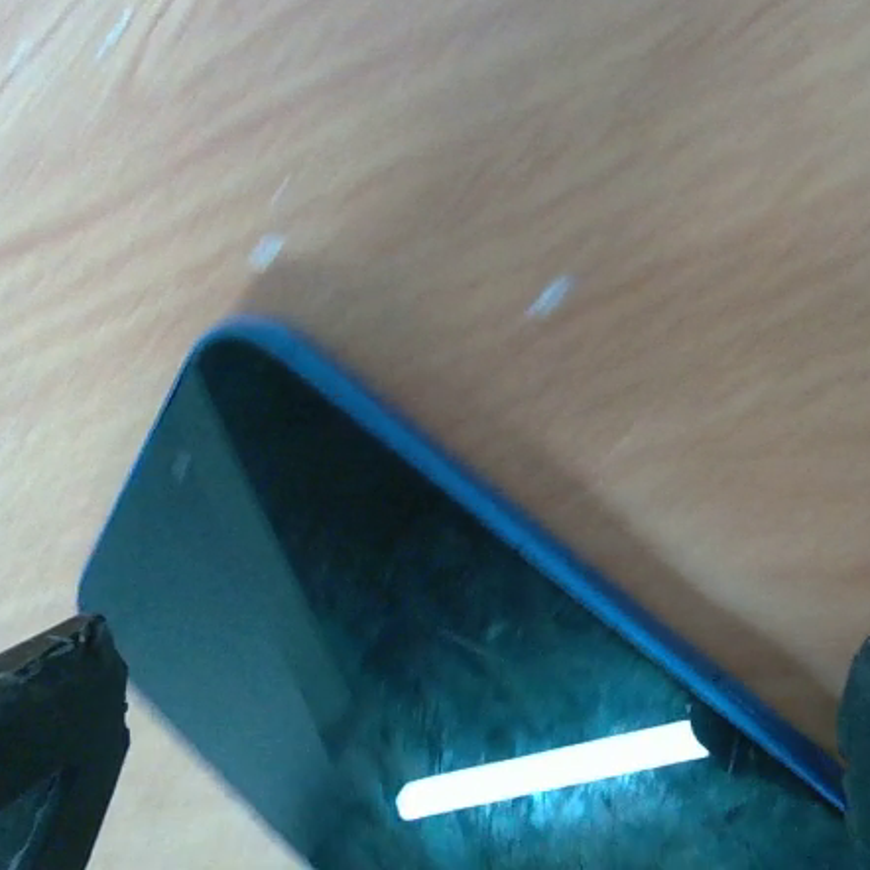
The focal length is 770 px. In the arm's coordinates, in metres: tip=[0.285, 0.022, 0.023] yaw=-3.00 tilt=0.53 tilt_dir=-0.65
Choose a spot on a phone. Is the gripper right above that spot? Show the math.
Phone: at (390, 662)
Going straight down, the gripper lands at: (517, 623)
Offset right in the picture ≈ -0.020 m
Offset up in the picture ≈ -0.008 m
Picture right, in the arm's axes = (cos(yaw), sin(yaw)) = (cos(-3.00), sin(-3.00)) = (-0.990, -0.141)
Picture up, in the arm's axes = (-sin(yaw), cos(yaw)) = (0.141, -0.990)
Move = offset right × picture right + offset up × picture up = -0.020 × (-0.990, -0.141) + (-0.008) × (0.141, -0.990) = (0.019, 0.011) m
Goal = tip + move = (0.285, 0.022) + (0.019, 0.011) = (0.304, 0.033) m
Distance to move = √(0.019² + 0.011²) = 0.022 m
Lined up (within 0.02 m)? 0.022 ≥ 0.02, so no
